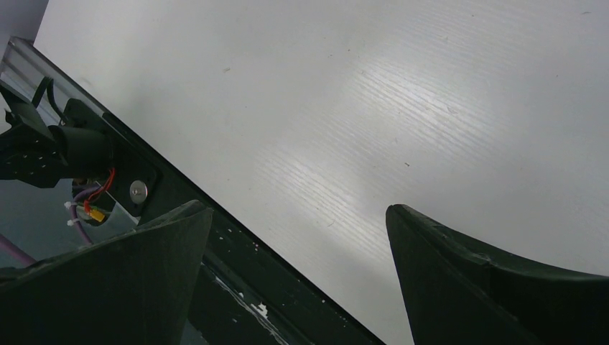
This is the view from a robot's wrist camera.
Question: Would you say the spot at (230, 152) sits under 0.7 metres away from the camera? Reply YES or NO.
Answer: YES

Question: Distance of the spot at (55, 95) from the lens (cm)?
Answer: It's 45.5 centimetres away.

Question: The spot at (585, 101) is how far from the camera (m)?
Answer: 0.220 metres.

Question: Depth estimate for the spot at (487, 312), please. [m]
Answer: About 0.070 metres.

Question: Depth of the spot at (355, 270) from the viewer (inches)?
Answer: The camera is 11.2 inches from the spot at (355, 270).

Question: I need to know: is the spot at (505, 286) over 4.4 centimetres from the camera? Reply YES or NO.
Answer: YES

